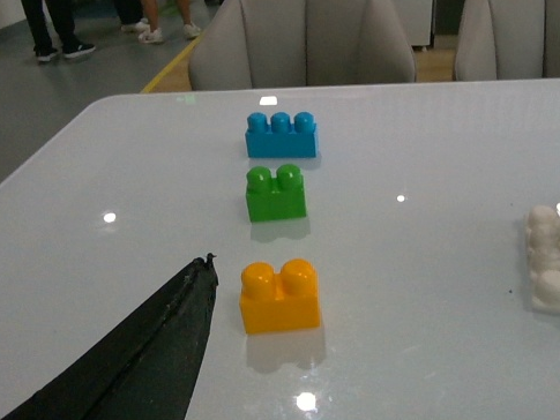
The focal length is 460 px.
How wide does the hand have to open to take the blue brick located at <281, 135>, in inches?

Just about 2.5 in.

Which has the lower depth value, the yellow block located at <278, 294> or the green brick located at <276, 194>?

The yellow block is closest.

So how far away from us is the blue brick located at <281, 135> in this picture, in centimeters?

About 62.2 cm from the camera.

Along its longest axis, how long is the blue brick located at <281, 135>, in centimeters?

My estimate is 9.8 cm.

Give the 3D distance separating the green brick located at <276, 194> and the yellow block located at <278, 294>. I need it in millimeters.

My estimate is 151 mm.

